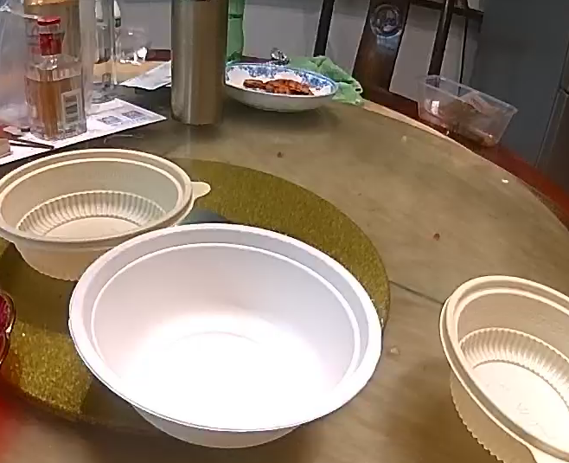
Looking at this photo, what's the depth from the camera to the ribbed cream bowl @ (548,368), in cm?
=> 32.9 cm
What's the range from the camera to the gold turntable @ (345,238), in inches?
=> 17.8 in
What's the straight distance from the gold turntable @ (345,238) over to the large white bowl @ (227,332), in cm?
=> 17.5 cm
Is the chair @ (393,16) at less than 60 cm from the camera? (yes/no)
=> no
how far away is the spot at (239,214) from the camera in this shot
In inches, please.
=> 18.0 in
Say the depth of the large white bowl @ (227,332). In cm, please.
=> 30.9 cm
